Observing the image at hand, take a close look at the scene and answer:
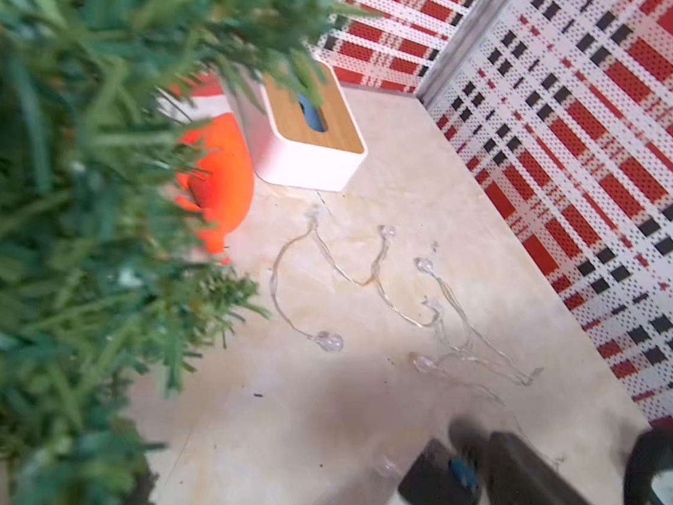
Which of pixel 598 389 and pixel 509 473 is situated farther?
pixel 598 389

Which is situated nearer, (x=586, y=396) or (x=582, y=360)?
(x=586, y=396)

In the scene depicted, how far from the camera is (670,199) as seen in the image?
57.8 centimetres

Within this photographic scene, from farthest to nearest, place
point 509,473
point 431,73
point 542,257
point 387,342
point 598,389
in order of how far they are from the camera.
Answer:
point 431,73 > point 542,257 > point 598,389 > point 387,342 > point 509,473

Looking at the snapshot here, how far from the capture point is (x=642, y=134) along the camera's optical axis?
1.935 ft

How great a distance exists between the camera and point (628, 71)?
591 mm

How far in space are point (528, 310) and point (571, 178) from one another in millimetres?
241

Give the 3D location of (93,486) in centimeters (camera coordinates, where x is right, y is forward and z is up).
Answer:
(-4.3, 7.2, -3.9)

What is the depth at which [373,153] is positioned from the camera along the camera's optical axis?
1.961 ft

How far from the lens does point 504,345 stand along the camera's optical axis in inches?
19.80

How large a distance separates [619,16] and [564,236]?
0.313 metres

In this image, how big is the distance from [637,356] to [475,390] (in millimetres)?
357

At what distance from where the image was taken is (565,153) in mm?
671

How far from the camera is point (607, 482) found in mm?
462

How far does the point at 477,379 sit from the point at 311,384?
201 mm

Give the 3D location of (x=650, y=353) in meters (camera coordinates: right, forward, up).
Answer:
(0.453, 0.622, -0.134)

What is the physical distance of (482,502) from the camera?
20.8cm
